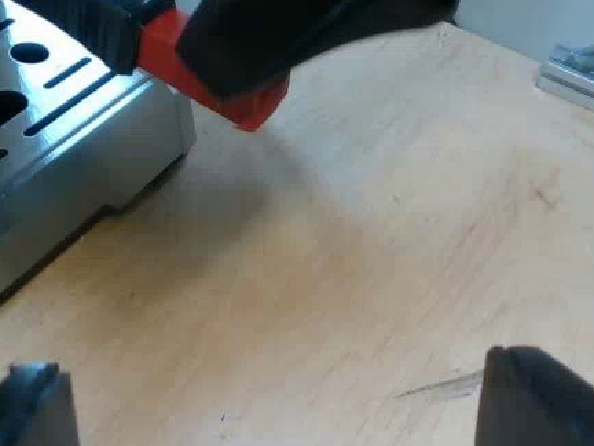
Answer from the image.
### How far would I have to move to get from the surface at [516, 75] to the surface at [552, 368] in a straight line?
~53.0 cm

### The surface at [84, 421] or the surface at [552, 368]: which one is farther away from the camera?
the surface at [84, 421]

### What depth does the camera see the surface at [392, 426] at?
~37.0 cm

